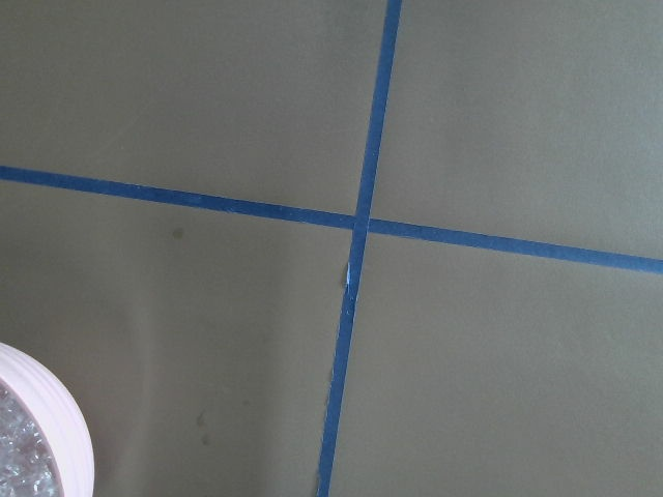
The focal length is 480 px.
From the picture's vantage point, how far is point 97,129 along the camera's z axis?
346 mm

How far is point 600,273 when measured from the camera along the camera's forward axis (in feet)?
1.14

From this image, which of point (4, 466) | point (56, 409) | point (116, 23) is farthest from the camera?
point (116, 23)

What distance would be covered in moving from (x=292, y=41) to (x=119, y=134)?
142 millimetres

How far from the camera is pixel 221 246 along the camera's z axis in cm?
34.7

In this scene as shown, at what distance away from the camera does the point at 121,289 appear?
1.138ft

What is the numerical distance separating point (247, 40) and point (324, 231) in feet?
0.49

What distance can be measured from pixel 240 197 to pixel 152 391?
0.15m

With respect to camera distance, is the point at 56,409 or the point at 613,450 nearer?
the point at 56,409

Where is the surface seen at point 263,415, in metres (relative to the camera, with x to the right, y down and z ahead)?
(-0.050, 0.123, 0.348)

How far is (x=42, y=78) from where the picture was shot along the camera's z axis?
34.6cm

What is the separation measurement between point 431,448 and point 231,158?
25.6cm

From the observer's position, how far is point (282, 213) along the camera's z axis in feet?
1.14

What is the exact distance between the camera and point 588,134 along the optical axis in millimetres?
346

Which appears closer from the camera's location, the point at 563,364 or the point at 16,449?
the point at 16,449

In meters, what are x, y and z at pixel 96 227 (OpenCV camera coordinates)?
(-0.171, -0.014, 0.347)

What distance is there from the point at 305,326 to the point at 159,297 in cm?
10.8

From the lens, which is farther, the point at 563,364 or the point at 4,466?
the point at 563,364

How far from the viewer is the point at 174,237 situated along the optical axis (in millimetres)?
347

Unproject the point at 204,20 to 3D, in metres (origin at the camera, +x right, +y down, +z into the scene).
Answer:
(-0.093, -0.164, 0.346)

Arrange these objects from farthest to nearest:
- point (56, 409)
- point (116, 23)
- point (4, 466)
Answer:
point (116, 23), point (4, 466), point (56, 409)

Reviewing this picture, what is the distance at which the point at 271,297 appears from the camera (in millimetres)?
347

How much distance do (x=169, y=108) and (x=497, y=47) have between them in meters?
0.24
